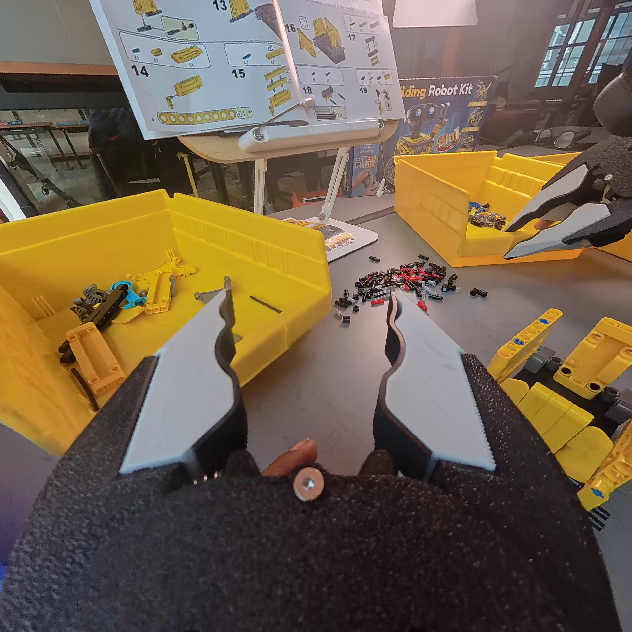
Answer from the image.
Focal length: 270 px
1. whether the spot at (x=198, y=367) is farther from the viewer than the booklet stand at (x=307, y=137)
No.
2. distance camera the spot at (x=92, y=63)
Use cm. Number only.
240.0
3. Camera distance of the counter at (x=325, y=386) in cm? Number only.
22.7
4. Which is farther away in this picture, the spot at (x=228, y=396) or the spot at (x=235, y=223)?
spot at (x=235, y=223)
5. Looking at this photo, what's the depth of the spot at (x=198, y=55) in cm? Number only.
24.6
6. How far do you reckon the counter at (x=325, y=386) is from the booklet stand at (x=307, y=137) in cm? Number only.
28.1
